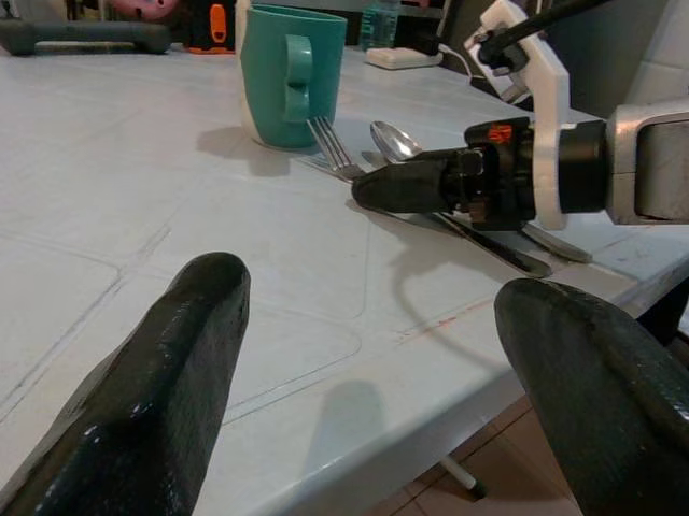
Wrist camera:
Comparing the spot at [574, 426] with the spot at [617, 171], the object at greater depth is the spot at [617, 171].
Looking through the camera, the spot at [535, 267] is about 238mm away.
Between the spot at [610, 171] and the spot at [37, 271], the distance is 260mm.
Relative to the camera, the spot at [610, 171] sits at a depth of 207mm.
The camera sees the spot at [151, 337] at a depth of 65mm.
